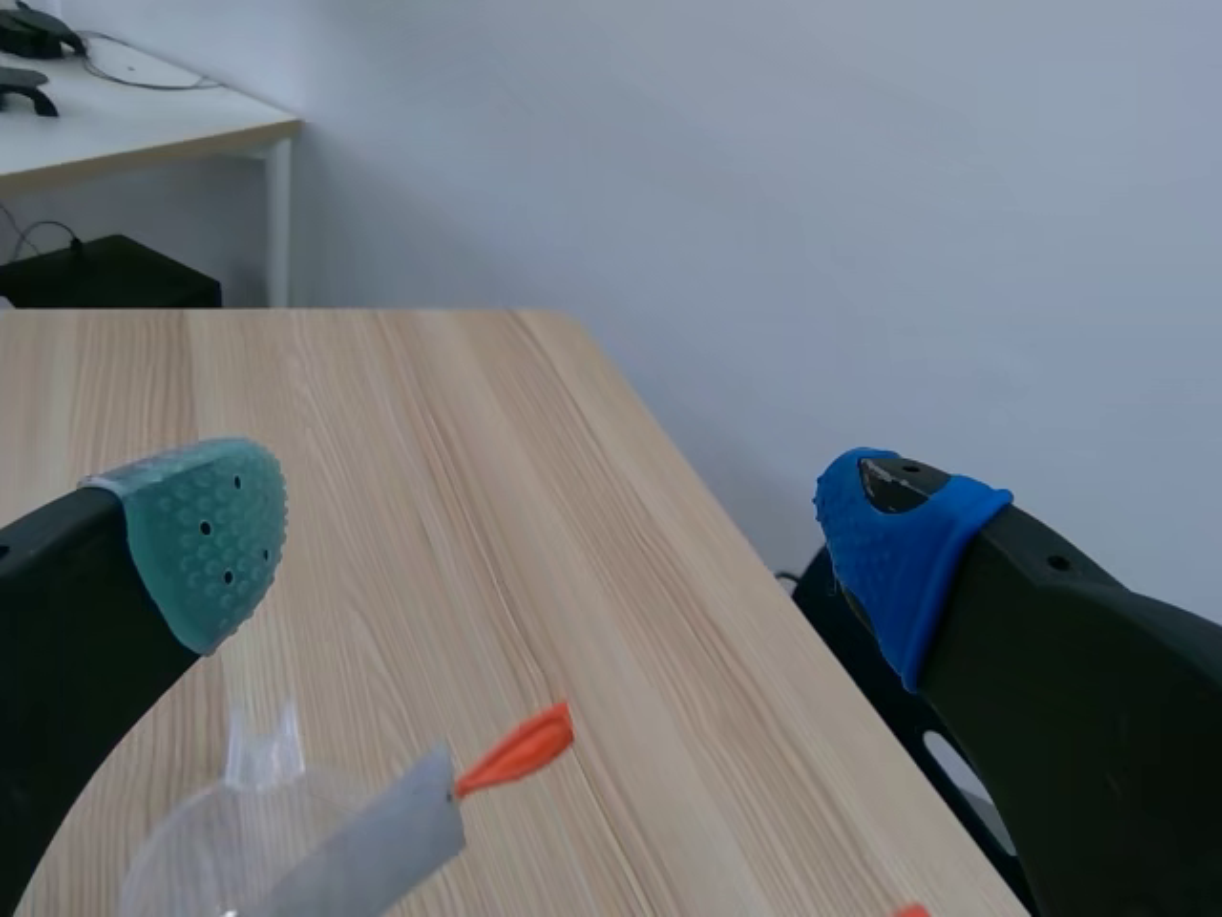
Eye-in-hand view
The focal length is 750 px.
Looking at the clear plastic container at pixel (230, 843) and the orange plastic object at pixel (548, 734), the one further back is the clear plastic container.
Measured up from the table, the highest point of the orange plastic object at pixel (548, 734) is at 17.4 cm.
